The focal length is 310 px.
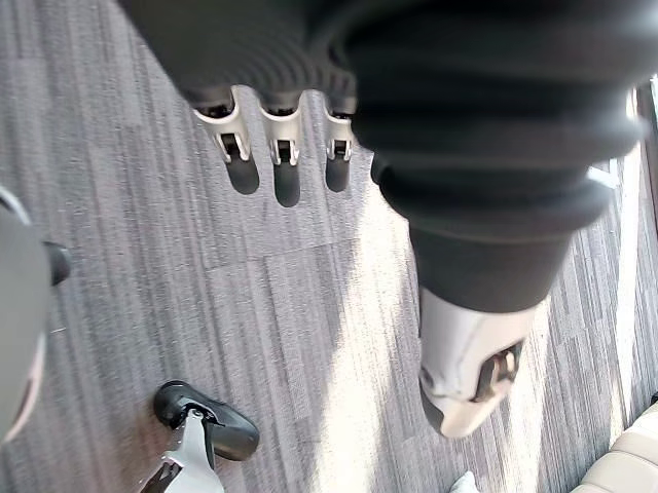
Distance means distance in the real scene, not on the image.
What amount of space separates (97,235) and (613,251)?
5.429ft

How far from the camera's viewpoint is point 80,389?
45.4 centimetres

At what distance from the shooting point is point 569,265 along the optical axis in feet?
3.55

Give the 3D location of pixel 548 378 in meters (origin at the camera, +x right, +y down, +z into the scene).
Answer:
(0.687, 0.403, 1.005)

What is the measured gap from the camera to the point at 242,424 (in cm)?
54.8

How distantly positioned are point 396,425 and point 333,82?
0.79 meters

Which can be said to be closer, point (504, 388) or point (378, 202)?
point (504, 388)

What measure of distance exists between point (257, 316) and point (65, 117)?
0.43 metres

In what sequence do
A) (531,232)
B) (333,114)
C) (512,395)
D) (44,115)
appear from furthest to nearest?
1. (512,395)
2. (44,115)
3. (333,114)
4. (531,232)

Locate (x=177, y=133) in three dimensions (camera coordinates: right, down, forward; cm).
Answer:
(-27.2, -20.7, 53.0)

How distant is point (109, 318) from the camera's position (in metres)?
0.48

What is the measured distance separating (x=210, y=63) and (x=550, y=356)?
1.26 m

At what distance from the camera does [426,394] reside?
0.10 meters

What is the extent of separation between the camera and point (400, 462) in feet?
2.35

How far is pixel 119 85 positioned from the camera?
19.64 inches

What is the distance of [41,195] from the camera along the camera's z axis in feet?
1.47

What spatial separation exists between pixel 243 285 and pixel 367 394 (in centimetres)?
36.6

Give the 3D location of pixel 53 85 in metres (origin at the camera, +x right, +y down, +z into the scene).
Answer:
(-0.425, -0.253, 0.462)

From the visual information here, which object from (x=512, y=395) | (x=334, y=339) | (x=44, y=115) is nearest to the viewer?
(x=44, y=115)

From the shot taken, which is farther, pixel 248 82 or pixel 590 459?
pixel 590 459

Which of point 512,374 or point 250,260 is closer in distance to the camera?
point 512,374

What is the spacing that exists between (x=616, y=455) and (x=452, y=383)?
4.923 feet

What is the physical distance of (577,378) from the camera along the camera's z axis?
1.09 m
